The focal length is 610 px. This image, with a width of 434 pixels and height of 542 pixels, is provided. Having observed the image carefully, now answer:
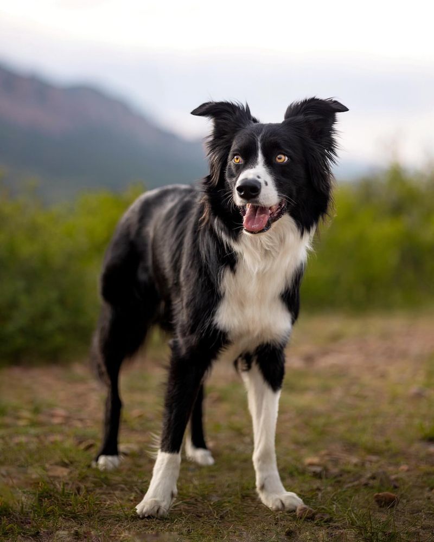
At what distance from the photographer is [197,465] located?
4055 millimetres

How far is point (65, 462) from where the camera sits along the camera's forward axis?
12.7ft

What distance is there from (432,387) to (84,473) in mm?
3862

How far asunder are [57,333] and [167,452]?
12.9 feet

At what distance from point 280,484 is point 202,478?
593mm

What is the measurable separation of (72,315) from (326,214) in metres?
4.38

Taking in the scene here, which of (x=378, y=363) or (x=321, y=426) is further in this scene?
(x=378, y=363)

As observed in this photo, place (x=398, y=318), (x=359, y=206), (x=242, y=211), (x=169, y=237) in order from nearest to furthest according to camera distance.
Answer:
(x=242, y=211), (x=169, y=237), (x=398, y=318), (x=359, y=206)

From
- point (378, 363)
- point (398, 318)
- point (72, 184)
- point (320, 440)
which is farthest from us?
point (72, 184)

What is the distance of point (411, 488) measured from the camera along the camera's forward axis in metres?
3.62

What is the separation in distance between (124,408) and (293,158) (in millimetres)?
3096

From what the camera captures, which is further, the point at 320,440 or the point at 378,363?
the point at 378,363

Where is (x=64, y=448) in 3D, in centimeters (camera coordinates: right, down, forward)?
(-103, 120, 410)

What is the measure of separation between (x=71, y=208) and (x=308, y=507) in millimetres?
7595

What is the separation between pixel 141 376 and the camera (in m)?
6.73

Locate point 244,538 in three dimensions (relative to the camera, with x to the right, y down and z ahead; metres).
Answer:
(0.13, 1.26, 2.85)

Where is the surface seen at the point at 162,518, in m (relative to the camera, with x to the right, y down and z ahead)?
(-0.28, 1.26, 3.09)

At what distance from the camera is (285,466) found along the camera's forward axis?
13.1 ft

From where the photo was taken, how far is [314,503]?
3.31 m

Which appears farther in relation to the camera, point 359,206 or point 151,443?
point 359,206

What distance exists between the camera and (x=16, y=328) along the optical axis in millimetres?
6598

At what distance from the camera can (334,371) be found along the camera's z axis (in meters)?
7.00

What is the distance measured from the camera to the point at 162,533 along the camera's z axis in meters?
2.88
